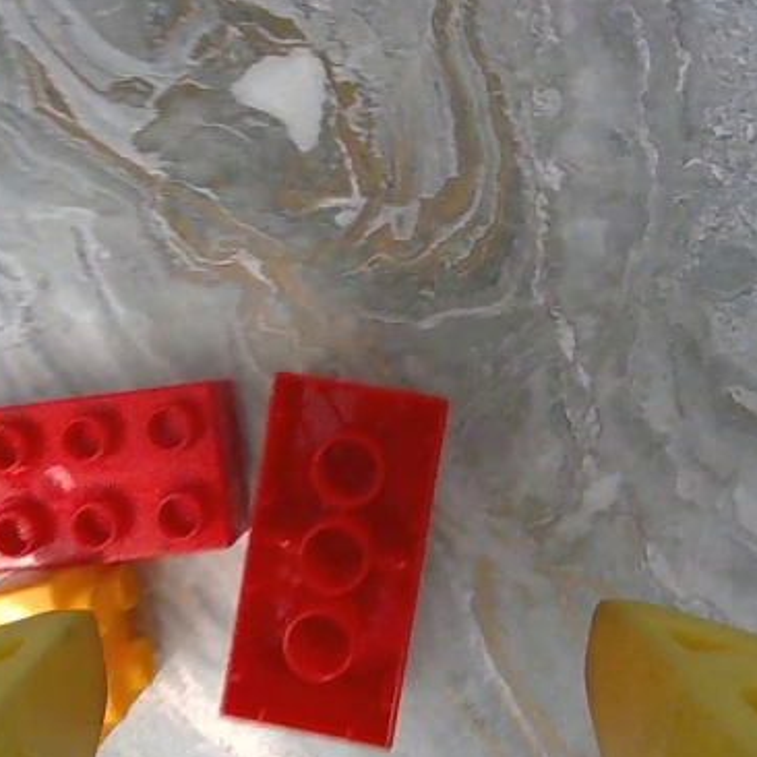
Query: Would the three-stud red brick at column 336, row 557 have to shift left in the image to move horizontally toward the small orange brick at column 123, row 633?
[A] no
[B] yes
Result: B
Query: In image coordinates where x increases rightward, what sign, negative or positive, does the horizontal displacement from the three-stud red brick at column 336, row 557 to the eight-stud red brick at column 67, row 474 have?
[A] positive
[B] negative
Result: B
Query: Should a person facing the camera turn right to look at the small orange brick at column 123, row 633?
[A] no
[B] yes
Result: B
